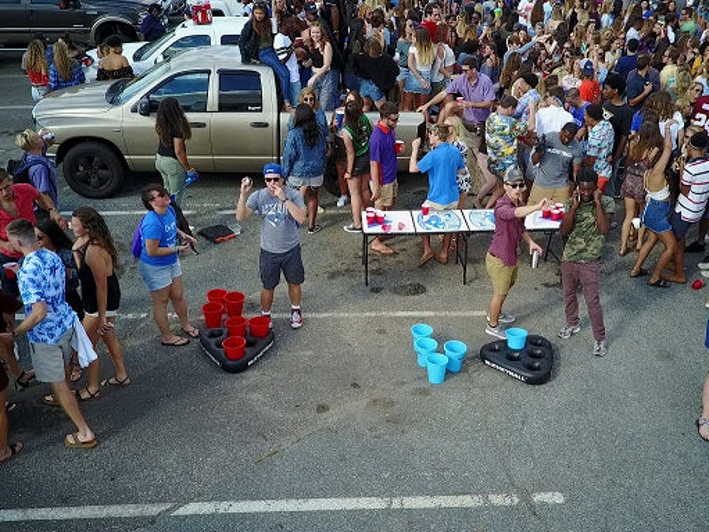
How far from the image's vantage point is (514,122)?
322 inches

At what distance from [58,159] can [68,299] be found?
4.37 metres

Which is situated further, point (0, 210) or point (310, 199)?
point (310, 199)

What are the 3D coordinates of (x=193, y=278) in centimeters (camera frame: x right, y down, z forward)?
(-175, 14, 790)

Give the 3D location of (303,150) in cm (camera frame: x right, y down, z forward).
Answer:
(-57, -129, 809)

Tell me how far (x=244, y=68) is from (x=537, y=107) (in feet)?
12.5

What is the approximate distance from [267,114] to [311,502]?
5772mm

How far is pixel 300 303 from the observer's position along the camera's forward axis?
7.17 m

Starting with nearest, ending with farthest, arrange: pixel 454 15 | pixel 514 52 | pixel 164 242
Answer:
pixel 164 242, pixel 514 52, pixel 454 15

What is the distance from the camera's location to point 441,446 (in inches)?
216

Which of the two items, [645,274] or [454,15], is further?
[454,15]

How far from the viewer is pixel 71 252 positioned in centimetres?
578

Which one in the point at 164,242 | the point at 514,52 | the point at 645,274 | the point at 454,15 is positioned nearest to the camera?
the point at 164,242

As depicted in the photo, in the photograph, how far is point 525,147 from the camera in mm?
8903

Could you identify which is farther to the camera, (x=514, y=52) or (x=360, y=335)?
(x=514, y=52)

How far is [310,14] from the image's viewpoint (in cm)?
1176

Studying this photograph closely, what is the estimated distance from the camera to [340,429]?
567 cm

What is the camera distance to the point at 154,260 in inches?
242

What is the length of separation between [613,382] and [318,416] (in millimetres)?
2598

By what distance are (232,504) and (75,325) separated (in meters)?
1.75

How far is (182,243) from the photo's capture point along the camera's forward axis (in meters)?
6.98

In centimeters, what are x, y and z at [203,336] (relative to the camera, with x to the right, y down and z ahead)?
(-138, 65, 663)

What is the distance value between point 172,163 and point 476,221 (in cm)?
337
